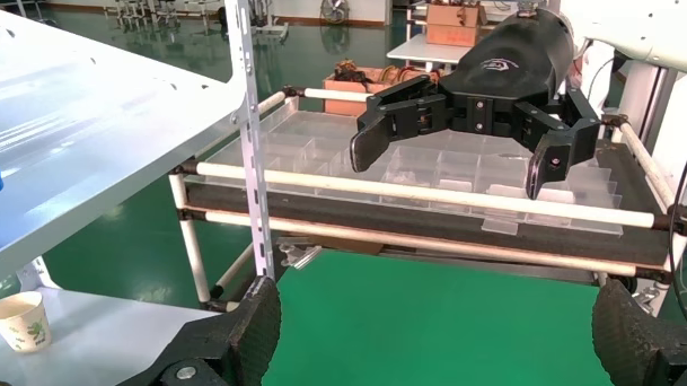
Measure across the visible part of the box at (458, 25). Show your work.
Actual size ~ 45.5 cm
Opposite edges: (427, 25), (480, 26)
Apparent size = sqrt((480 - 427)**2 + (26 - 25)**2) = 53 px
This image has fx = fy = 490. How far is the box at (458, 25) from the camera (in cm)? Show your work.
Depth = focal length * actual size / apparent size = 490 * 45.5 / 53 = 420.7 cm
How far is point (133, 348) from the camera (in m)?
0.824
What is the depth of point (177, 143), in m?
0.513
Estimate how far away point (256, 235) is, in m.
0.786
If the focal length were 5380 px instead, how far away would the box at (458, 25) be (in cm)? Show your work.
Depth = focal length * actual size / apparent size = 5380 * 45.5 / 53 = 4618.7 cm
